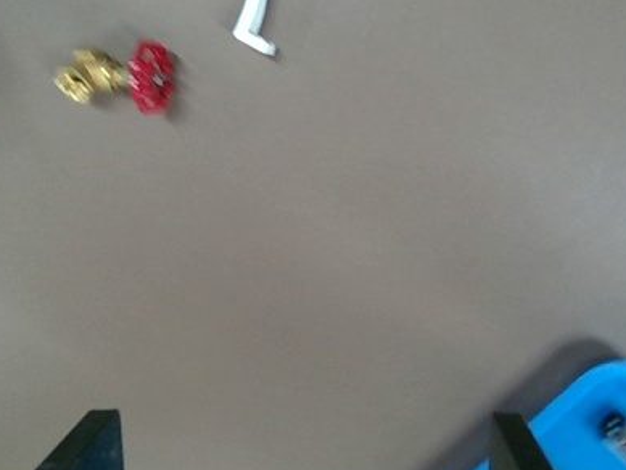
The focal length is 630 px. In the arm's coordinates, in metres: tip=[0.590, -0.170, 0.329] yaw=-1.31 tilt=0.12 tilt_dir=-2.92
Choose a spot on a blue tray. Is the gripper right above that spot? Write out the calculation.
Blue tray: at (620, 435)
Going straight down, the gripper lands at: (333, 199)
Error right in the image: about 0.231 m
Error up in the image: about -0.195 m
Image right, in the arm's axes = (cos(yaw), sin(yaw)) = (cos(-1.31), sin(-1.31)) = (0.258, -0.966)
Image up, in the arm's axes = (-sin(yaw), cos(yaw)) = (0.966, 0.258)
Move = error right * image right + error up * image up = 0.231 * (0.258, -0.966) + (-0.195) * (0.966, 0.258) = (-0.129, -0.273) m
Target = tip + move = (0.590, -0.170) + (-0.129, -0.273) = (0.461, -0.443) m
Length of the move = sqrt((-0.129)^2 + (-0.273)^2) = 0.302 m
Lined up (within 0.02 m)? 0.302 >= 0.02, so no
